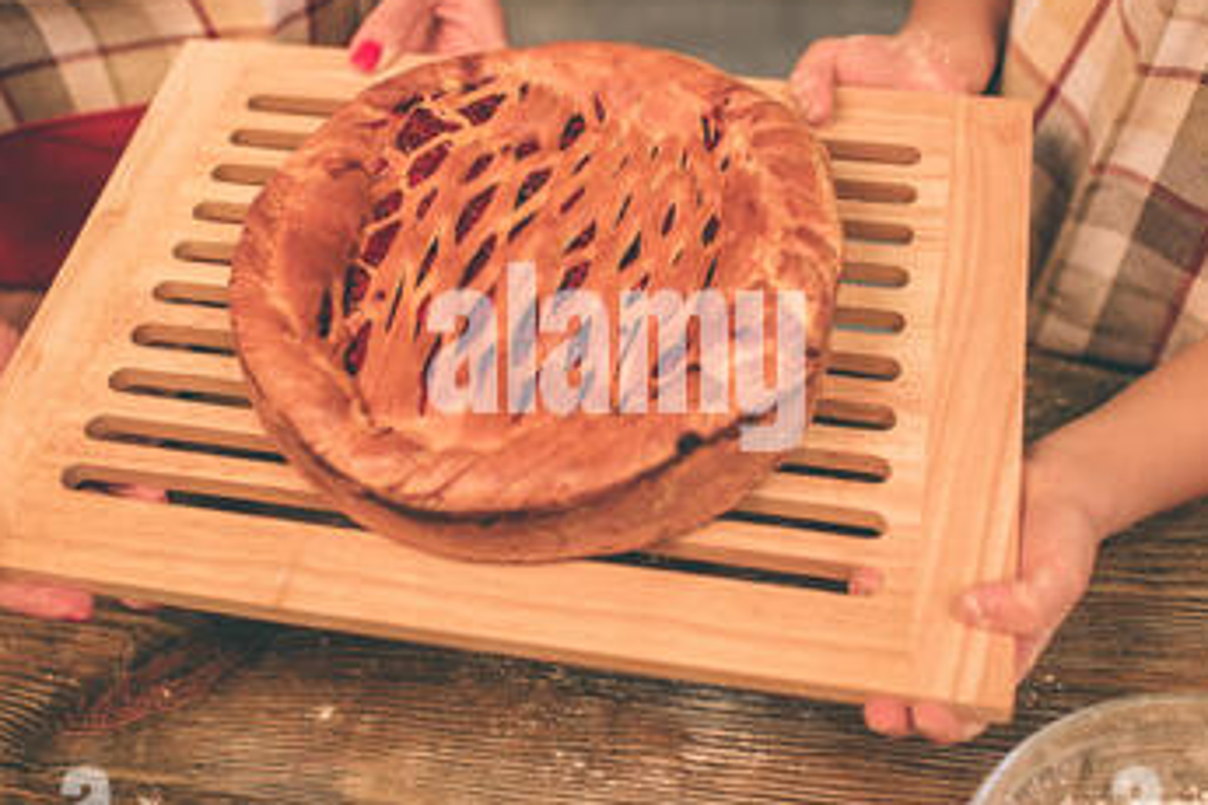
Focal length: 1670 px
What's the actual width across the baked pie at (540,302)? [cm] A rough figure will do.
23 cm
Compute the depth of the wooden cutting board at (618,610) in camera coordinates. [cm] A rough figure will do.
Somewhere near 59 cm.
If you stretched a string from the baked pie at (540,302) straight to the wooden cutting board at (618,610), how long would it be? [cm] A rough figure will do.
Roughly 12 cm in a straight line.
